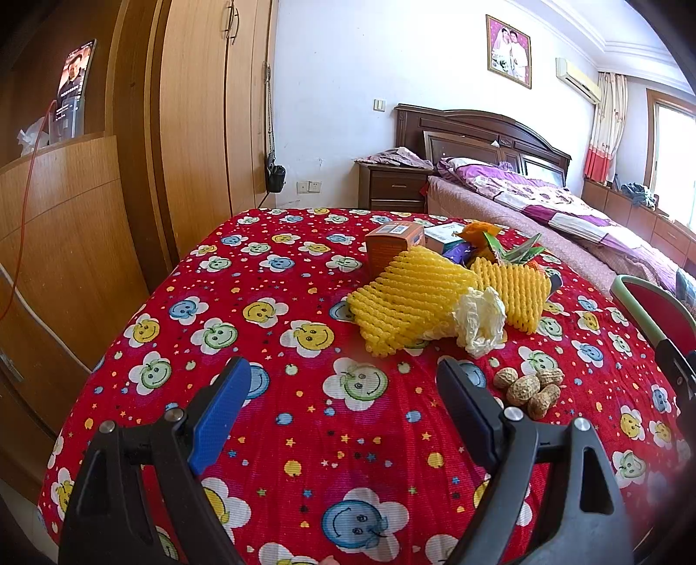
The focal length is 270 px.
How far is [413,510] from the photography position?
0.09m

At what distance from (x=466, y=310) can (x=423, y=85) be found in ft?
7.07

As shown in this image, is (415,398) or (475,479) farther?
(415,398)

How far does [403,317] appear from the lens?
0.17 metres

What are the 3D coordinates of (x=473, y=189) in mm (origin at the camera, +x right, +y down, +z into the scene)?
(769, -586, 1395)

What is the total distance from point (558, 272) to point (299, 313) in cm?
35.8

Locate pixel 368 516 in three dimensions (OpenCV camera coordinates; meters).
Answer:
(0.011, 0.103, 0.087)

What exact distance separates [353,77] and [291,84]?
1.460 ft

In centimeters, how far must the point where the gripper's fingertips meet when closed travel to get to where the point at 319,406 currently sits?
3.8

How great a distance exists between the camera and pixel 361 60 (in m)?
1.41

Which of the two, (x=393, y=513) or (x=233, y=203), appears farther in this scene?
(x=233, y=203)

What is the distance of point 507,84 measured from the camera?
1.52 m

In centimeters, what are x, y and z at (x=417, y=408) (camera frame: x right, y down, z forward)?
(4.2, 7.0, 13.9)

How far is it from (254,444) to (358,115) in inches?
79.70

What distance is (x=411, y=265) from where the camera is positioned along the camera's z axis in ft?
0.62

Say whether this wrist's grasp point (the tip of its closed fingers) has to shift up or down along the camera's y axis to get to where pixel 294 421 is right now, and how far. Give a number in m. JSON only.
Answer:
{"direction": "down", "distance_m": 0.039}

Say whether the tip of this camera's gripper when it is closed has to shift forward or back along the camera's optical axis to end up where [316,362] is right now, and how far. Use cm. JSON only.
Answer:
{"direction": "forward", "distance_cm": 4.0}

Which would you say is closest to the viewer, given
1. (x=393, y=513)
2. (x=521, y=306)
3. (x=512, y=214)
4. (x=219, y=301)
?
(x=393, y=513)

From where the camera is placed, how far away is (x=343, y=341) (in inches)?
7.34

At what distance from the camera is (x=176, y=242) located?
415mm

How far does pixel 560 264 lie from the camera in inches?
12.28

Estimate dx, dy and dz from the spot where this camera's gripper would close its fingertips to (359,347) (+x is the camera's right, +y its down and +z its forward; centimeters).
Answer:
(1.0, 0.7, 5.1)

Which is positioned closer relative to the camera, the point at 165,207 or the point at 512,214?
the point at 165,207

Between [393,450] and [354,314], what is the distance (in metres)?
0.12

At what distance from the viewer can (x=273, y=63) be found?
4.238 ft

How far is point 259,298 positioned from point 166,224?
31.4 centimetres

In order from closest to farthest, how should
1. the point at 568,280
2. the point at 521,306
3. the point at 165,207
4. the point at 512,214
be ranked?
1. the point at 521,306
2. the point at 568,280
3. the point at 165,207
4. the point at 512,214
